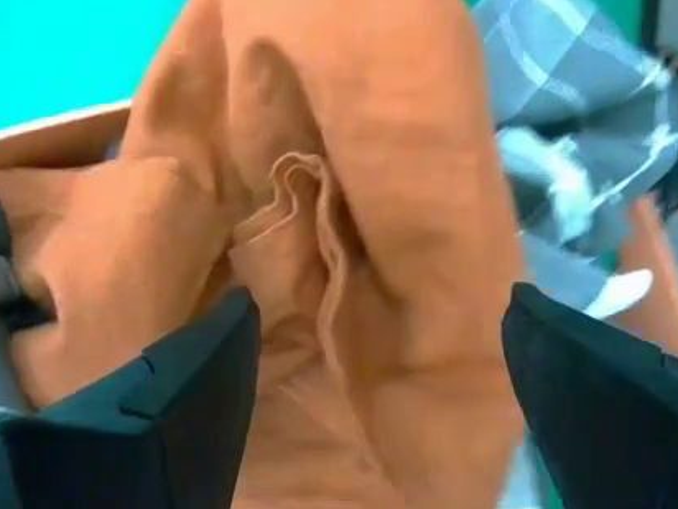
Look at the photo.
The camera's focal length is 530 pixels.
How far ahead along the tool axis is the rust-orange towel at (343,216) from the TCP?
A) 12 millimeters B) 23 millimeters C) 42 millimeters
=> C)
Vertically, in the tool's frame, how far is it from the tool tip's line to the rust-orange towel at (343,216)?
=> up 6 millimeters
